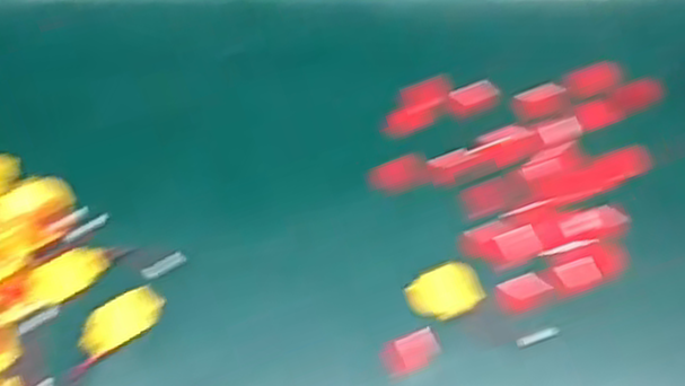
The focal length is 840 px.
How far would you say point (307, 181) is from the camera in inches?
15.77

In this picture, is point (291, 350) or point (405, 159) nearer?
point (291, 350)

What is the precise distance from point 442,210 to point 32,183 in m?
0.193

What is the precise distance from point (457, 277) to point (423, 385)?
5.2cm

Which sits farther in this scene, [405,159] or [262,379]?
[405,159]

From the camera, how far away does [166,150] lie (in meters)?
0.398

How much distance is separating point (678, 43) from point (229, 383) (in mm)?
300

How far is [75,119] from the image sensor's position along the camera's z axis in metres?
0.403

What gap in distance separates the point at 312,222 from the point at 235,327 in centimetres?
6.0

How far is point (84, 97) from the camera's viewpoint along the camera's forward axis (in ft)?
1.329

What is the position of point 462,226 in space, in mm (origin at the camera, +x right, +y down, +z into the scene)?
(57, 16, 402)

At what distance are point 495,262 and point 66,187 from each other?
0.204 m

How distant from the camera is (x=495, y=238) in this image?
398 millimetres

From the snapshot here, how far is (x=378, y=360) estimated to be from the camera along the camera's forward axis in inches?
14.70

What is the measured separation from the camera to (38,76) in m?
0.411

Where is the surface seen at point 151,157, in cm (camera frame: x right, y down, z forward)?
(-8.9, -1.7, 39.7)

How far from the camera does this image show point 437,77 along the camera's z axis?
1.409 ft

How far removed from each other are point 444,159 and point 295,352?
0.120m

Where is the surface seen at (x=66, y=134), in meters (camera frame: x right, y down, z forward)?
(-0.130, -0.027, 0.402)

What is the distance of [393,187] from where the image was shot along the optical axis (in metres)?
0.407
